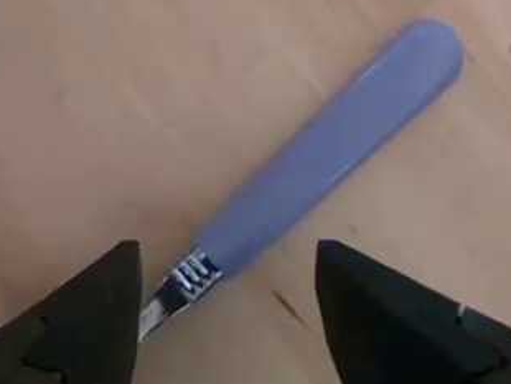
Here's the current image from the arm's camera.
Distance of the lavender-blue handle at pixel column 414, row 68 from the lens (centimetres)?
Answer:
~13.3 centimetres
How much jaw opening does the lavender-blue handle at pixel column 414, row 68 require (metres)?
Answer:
~0.015 metres
